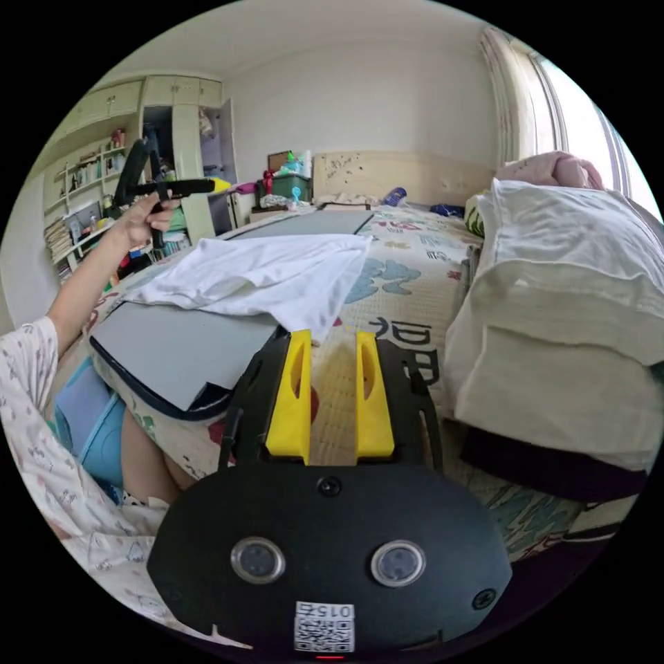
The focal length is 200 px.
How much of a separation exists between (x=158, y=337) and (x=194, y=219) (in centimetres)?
482.2

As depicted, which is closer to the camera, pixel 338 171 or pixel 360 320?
pixel 360 320

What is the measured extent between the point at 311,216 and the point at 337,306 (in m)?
1.563

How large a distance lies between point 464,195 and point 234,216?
4.881 metres

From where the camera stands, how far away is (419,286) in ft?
1.707

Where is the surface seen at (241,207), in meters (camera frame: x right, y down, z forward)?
(-1.815, -2.675, 3.349)

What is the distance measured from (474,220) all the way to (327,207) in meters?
2.057

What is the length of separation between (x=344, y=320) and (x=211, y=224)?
531.5 centimetres

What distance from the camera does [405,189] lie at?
300.1 cm

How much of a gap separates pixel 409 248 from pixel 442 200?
362.7cm

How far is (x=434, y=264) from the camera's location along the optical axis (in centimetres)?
65.3

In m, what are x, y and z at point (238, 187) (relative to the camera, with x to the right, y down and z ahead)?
(-1.877, -3.098, 3.154)

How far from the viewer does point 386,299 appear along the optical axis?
471 mm

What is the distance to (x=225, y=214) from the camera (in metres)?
4.186

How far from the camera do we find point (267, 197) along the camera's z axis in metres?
3.141

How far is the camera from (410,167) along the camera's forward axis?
2.735 metres

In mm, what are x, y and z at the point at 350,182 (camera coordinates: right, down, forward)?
(429, -3050, 3183)

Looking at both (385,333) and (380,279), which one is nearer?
(385,333)

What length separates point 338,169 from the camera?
121.87 inches

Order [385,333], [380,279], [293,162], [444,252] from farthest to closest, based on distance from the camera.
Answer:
1. [293,162]
2. [444,252]
3. [380,279]
4. [385,333]

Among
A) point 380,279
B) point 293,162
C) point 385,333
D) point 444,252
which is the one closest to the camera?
point 385,333

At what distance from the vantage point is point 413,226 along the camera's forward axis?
1.273 metres

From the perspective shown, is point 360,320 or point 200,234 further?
point 200,234
